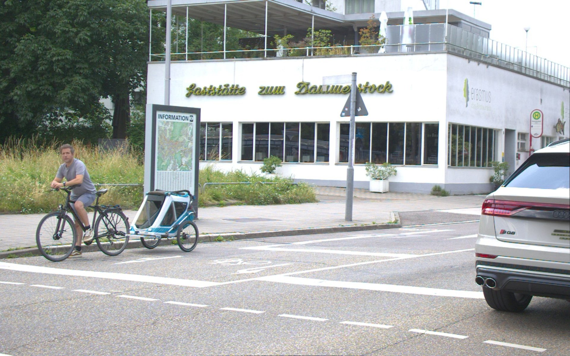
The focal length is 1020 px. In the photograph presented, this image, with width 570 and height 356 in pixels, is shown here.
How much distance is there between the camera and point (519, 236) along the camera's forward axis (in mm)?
8444

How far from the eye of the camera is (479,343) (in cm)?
824

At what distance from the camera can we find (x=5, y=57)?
43095mm

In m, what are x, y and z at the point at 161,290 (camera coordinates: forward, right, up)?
(11.35, -1.36, -1.29)

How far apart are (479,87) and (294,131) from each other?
706 cm

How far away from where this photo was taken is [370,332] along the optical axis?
339 inches

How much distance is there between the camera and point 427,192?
35.5 meters

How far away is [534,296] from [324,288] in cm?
351

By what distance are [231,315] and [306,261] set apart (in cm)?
495

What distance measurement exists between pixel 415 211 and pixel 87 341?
21.0 metres

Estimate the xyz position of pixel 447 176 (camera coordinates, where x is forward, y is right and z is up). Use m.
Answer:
(35.22, 5.68, -0.07)

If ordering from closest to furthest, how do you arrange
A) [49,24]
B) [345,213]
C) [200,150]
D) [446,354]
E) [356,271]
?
[446,354], [356,271], [200,150], [345,213], [49,24]

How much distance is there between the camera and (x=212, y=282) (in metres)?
12.0

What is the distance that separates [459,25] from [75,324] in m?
28.7

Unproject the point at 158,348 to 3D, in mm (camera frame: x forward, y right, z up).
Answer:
(7947, -974, -1351)

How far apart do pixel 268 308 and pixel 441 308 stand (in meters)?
1.70

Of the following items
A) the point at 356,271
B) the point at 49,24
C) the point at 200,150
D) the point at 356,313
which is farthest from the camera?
the point at 49,24

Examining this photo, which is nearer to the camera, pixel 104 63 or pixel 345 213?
pixel 345 213

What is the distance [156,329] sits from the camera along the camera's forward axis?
28.9 feet

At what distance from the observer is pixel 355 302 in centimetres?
1047

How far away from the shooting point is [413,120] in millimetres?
35957

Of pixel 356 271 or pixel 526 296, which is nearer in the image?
pixel 526 296
